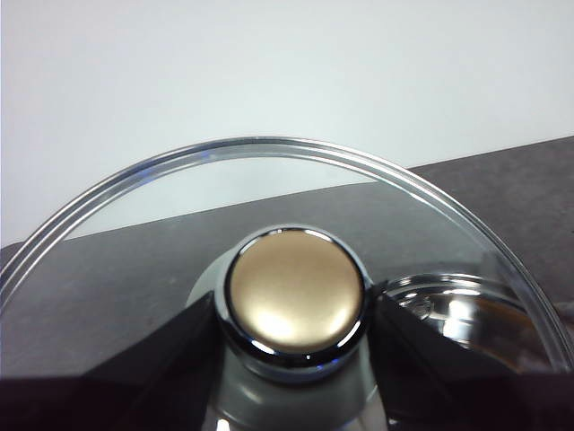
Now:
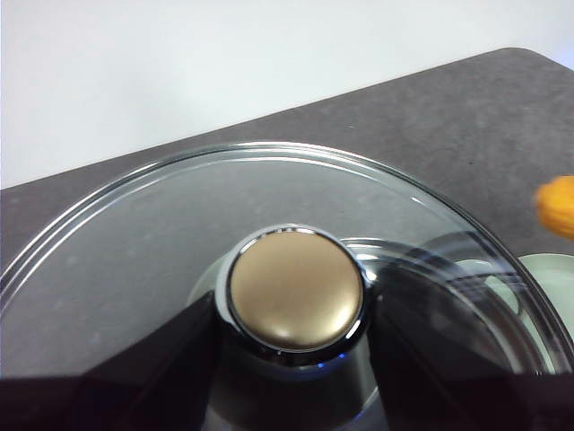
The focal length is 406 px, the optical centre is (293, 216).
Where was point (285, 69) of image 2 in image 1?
[395, 137]
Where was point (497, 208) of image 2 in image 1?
out of view
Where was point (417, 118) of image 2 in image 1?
[519, 186]
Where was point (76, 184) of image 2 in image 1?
[215, 219]
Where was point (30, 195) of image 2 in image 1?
[181, 224]
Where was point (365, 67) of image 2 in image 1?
[469, 139]
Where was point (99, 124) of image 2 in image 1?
[239, 173]
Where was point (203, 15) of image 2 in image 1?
[332, 93]
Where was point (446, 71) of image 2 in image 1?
[550, 146]
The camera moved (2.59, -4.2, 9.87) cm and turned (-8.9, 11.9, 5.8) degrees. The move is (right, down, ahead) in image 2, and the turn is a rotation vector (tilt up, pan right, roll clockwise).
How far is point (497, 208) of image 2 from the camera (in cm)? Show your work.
Same point in image 1: out of view, so can't triangulate
Estimated depth ≈ 58.1 cm
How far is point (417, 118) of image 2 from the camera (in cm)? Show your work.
Same point in image 1: (519, 186)
Lens distortion: small
With the camera's turn undone = (519, 186) rotated by (8.9, -11.9, -5.8) degrees = (416, 109)
Shift in y = 109 − 118 = -9 px, too small to triangulate
Estimated depth ≈ 75.4 cm
